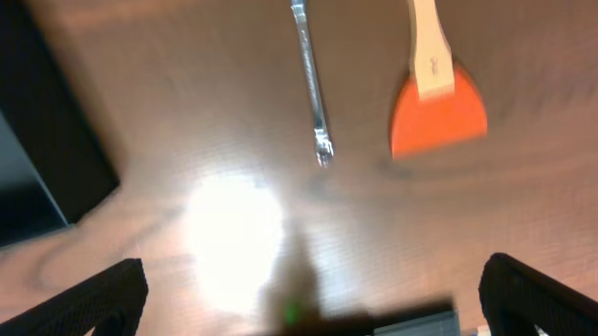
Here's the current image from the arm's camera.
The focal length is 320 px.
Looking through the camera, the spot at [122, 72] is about 29 cm away.
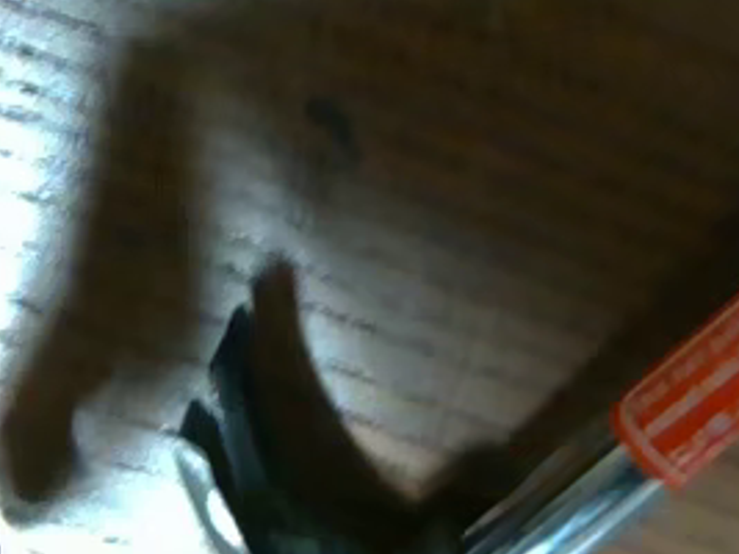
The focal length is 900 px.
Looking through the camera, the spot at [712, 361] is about 8 cm away.
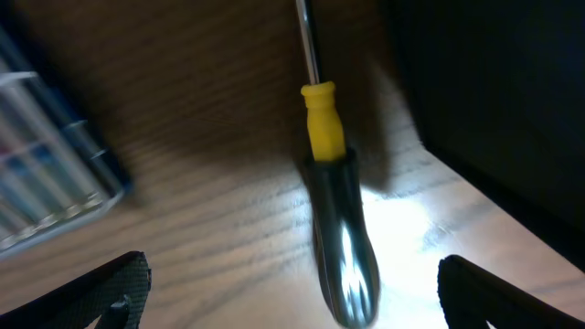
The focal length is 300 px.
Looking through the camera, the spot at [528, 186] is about 6 cm away.
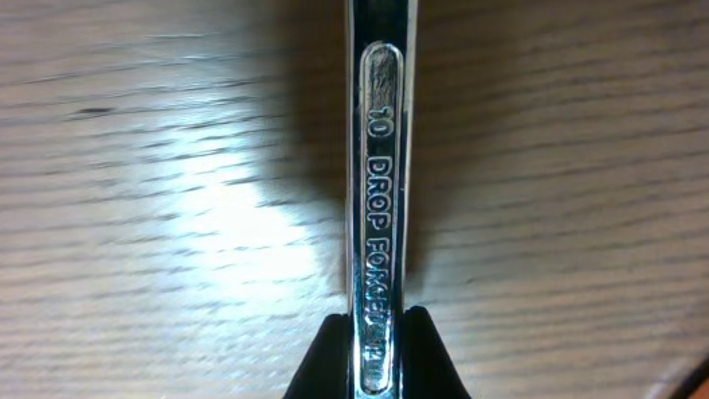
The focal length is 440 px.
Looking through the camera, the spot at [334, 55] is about 8 cm away.
